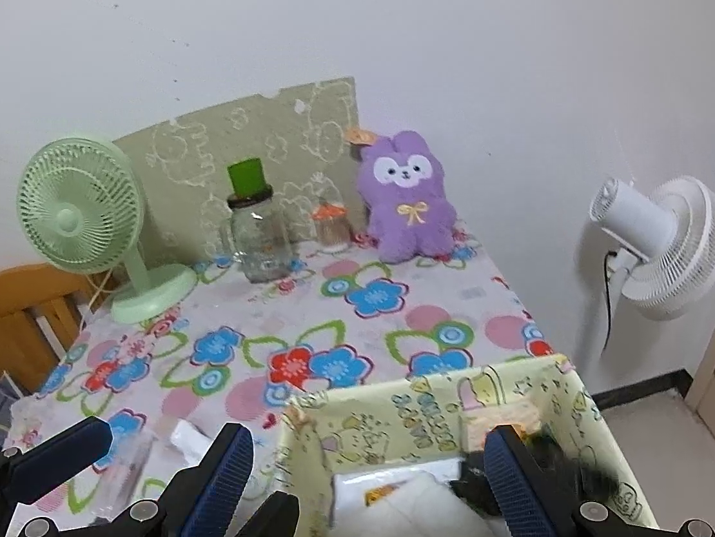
To pick up the purple plush bunny, how wide is it across? -> Approx. 11.9 cm.
What depth does the camera see the purple plush bunny at? -> Approx. 56.7 cm.
Ranking the yellow cartoon-print storage box and the white floor fan by distance from the camera, which comes out farther? -> The white floor fan.
